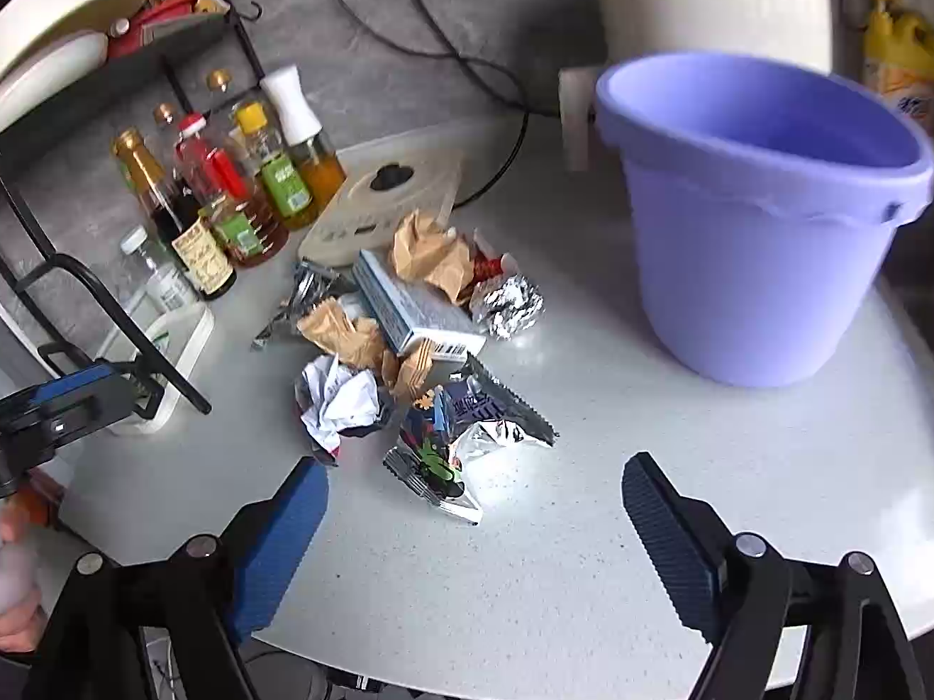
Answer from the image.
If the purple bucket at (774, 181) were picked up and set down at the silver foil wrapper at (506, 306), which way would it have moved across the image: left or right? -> left
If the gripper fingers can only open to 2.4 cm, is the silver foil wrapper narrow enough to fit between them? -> nope
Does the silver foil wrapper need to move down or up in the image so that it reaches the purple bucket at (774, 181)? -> up
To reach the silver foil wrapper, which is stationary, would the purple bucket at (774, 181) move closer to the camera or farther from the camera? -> farther
